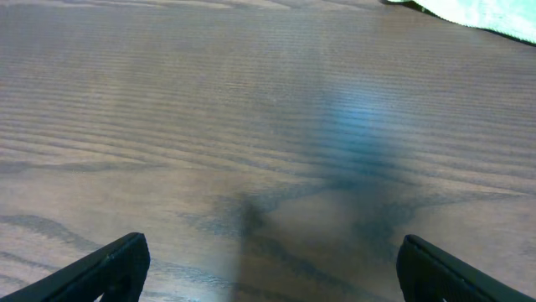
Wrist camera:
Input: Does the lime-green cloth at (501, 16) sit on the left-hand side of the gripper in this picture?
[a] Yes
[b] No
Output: b
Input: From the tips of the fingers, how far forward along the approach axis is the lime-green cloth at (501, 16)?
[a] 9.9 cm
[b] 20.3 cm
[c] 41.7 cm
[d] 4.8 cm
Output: b
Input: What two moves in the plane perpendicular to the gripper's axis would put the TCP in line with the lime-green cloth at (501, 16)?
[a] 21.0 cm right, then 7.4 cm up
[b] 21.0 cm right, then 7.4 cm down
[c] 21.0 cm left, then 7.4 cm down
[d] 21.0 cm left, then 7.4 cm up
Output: a
